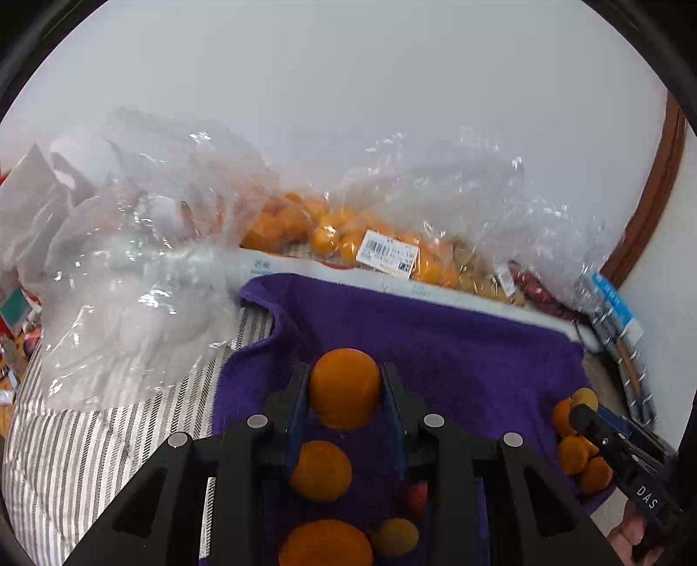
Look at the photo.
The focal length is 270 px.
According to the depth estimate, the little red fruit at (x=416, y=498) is 115 mm from the camera.
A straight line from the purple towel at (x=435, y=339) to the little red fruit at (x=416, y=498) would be 135 mm long.
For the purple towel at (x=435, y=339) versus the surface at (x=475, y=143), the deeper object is the surface at (x=475, y=143).
